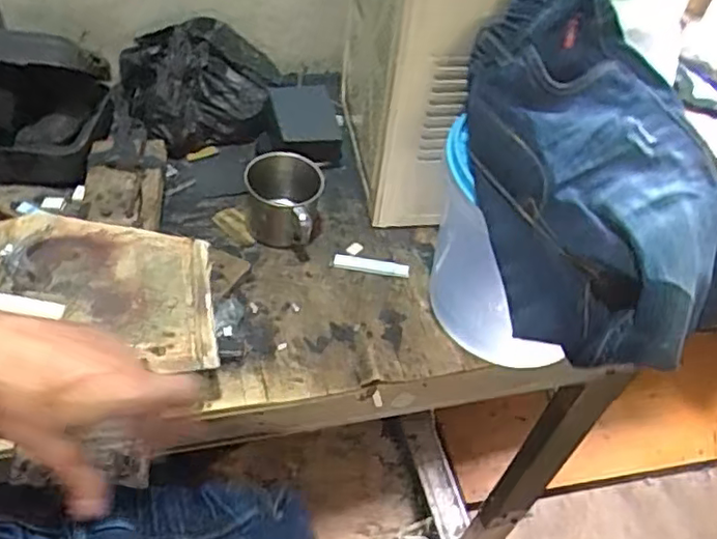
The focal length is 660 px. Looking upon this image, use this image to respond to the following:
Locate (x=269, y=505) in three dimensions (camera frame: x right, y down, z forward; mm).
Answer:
(-71, 190, 530)

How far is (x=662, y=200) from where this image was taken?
48.3 centimetres

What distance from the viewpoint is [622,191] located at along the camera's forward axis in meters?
0.487

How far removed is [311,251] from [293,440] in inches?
32.52

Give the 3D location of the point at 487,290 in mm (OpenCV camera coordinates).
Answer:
(134, 22, 685)

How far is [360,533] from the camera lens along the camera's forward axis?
135.4cm

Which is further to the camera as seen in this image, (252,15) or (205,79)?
(252,15)

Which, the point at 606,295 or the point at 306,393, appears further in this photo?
the point at 306,393

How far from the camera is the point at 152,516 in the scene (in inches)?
18.65

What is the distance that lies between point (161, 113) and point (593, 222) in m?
0.528

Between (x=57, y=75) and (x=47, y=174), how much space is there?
11.2cm

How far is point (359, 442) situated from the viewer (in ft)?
4.784

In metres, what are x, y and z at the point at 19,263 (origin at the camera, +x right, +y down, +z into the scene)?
(-0.300, -0.005, 0.581)

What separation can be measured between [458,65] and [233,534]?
45.2 centimetres

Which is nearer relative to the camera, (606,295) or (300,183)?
(606,295)

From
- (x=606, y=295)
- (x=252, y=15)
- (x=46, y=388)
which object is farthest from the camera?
(x=252, y=15)

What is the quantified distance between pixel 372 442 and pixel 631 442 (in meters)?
0.631

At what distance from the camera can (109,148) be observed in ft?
2.475

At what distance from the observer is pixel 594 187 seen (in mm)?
489

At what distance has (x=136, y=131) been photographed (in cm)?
78.1

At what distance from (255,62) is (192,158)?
0.145 m

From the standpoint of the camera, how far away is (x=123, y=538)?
1.454 ft

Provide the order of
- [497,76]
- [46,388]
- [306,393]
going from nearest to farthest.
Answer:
[46,388] → [497,76] → [306,393]
